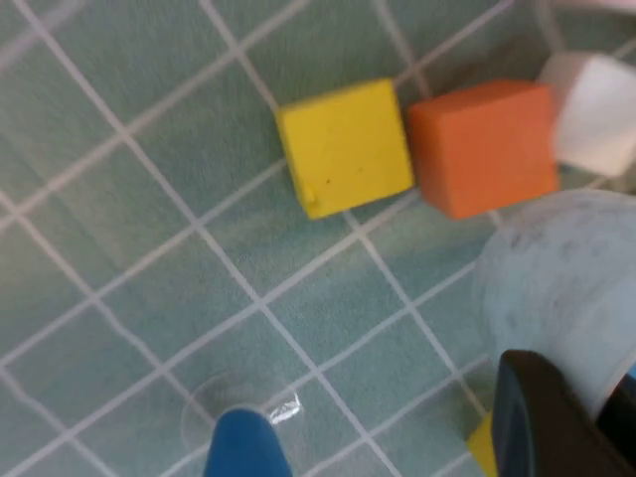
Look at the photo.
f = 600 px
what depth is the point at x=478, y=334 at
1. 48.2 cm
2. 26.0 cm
2. 26.0 cm
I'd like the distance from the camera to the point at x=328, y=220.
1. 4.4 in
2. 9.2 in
2. 9.2 in
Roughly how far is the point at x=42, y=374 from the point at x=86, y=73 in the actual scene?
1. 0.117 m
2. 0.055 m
1. 0.117 m
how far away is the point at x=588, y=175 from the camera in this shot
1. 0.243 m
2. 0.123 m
1. 0.243 m
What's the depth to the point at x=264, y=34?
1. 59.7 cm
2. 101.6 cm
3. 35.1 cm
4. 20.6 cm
4. 20.6 cm
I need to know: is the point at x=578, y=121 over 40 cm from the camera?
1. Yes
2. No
2. No
